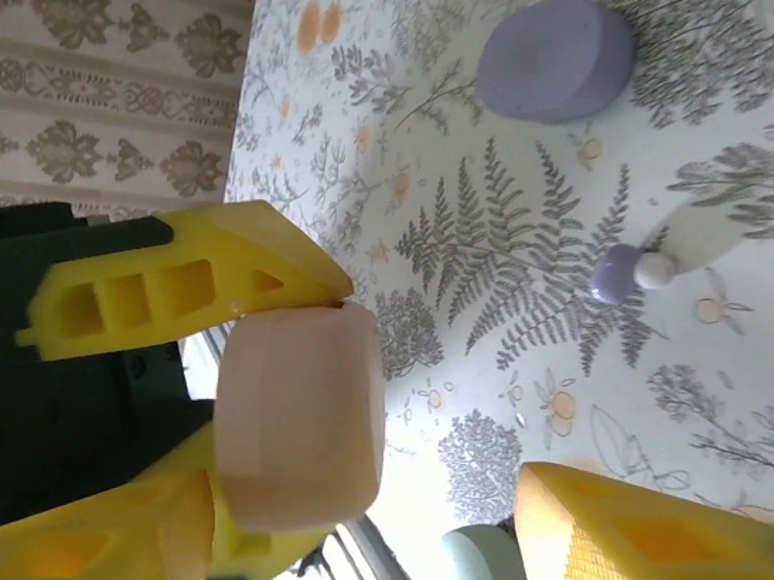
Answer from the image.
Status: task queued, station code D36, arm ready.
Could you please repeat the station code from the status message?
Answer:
D36
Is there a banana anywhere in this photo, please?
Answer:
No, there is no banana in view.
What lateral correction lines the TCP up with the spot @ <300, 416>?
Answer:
Left 0.01 m.
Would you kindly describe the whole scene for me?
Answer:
Yellow gripper parts and black machinery are seen close up, with a pale pinkish block beside them. Behind them is a light surface printed with grey ferns and plants, with a few small objects on it, including a purple rounded one. A beige patterned surface fills the top left corner.
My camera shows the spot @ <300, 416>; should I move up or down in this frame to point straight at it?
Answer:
Up.
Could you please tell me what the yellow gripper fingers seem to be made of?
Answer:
They seem to be made of plastic.
